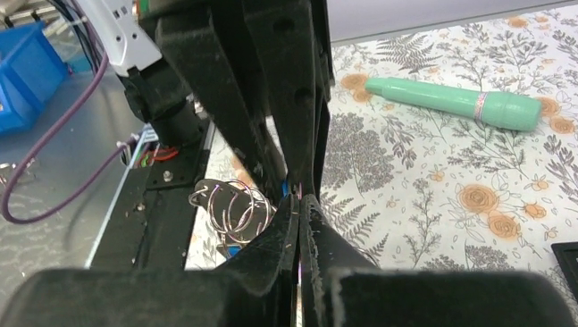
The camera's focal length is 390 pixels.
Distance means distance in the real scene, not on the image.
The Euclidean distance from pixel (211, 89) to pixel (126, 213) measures 420 millimetres.
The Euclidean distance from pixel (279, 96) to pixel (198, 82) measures 32 millimetres.
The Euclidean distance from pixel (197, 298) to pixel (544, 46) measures 701 millimetres.
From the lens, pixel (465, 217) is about 408 millimetres away.
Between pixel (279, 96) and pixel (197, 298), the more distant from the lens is pixel (279, 96).
